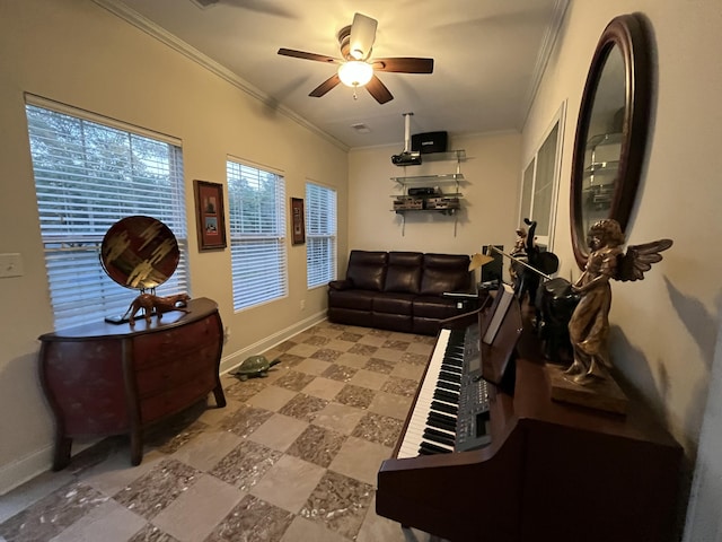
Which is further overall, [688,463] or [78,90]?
[78,90]

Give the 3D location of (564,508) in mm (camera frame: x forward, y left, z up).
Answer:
(602, -423, -494)

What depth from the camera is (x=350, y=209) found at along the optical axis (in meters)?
4.96

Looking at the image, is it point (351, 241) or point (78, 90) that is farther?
point (351, 241)

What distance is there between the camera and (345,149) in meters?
4.70

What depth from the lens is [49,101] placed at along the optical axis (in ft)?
5.21

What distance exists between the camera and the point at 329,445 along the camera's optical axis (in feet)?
5.96

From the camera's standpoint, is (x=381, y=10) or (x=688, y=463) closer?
(x=688, y=463)

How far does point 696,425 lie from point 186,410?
2.59m

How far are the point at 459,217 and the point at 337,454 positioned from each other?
144 inches

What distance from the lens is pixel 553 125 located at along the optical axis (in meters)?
1.95

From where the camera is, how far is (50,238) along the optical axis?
1.62 m

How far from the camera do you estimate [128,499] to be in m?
1.43

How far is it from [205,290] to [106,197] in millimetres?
965

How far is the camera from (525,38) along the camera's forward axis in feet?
6.81

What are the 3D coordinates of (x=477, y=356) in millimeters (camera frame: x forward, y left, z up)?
(1297, -523, -382)

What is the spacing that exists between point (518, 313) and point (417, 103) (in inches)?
113

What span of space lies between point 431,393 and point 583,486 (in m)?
0.66

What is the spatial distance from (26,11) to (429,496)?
2.78 m

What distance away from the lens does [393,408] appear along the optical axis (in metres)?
2.18

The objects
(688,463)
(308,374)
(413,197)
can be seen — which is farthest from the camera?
(413,197)

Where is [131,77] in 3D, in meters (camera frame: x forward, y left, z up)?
(1.93, 1.53, 1.29)

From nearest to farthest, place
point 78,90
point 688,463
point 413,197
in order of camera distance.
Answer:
point 688,463, point 78,90, point 413,197
